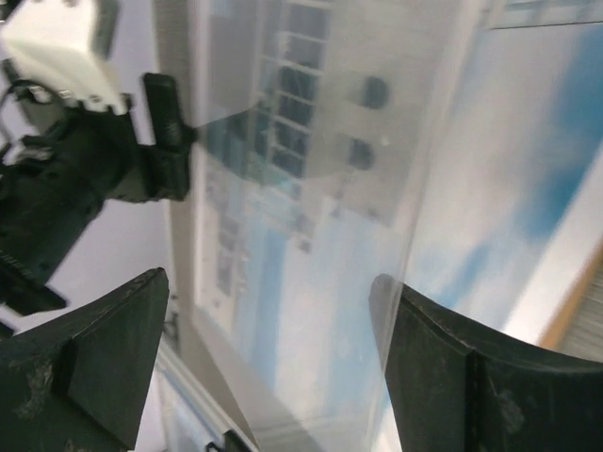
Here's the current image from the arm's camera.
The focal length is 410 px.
Operator: How far is the spot at pixel (267, 286) from me, looking through this camera?
[A] 342 millimeters
[B] 561 millimeters
Robot: [A] 342 millimeters
Operator: How far does the spot at pixel (469, 103) sit from the spot at pixel (382, 267)?
[A] 184 millimeters
[B] 103 millimeters
Robot: [B] 103 millimeters
Operator: I want to know how far the spot at pixel (469, 103) is from the camera.
[A] 73 millimeters
[B] 117 millimeters
[C] 46 millimeters
[D] 188 millimeters
Robot: [D] 188 millimeters
Operator: How far into the scene is the spot at pixel (152, 278), counting from the camera?
[A] 65 millimeters
[B] 16 millimeters
[C] 32 millimeters
[D] 129 millimeters
Robot: [D] 129 millimeters
Operator: Tell me if the spot at pixel (506, 339) is nearer to the camera than 140 millimeters.
[A] Yes
[B] No
Robot: [A] Yes
Operator: What's the depth to the spot at pixel (382, 267)?
[A] 247 millimeters
[B] 115 millimeters
Robot: [A] 247 millimeters
Operator: Can you tell how far the spot at pixel (504, 73) is from the camera?
[A] 116 millimeters
[B] 174 millimeters
Robot: [B] 174 millimeters
